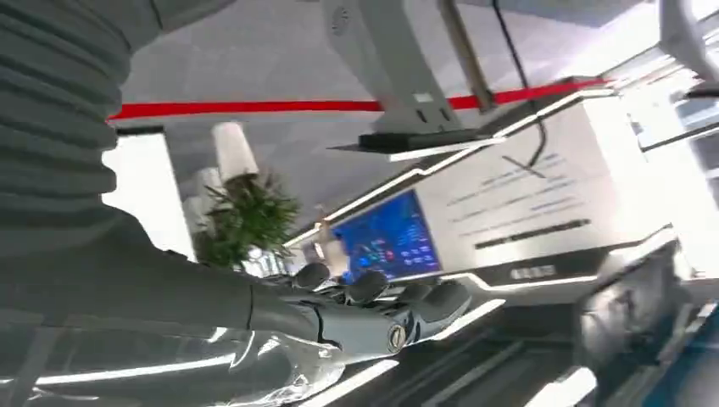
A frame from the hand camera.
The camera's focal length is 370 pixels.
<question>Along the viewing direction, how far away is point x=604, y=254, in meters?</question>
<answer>Estimated at 5.213 m.</answer>
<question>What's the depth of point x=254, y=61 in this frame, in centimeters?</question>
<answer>It's about 230.2 cm away.</answer>
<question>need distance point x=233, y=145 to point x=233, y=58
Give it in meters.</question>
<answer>My estimate is 1.282 m.</answer>
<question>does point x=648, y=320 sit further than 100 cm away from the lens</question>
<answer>yes</answer>
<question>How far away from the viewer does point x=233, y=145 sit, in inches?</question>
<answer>Around 132.7 in.</answer>
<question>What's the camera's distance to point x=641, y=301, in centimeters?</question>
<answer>261.7 cm from the camera.</answer>
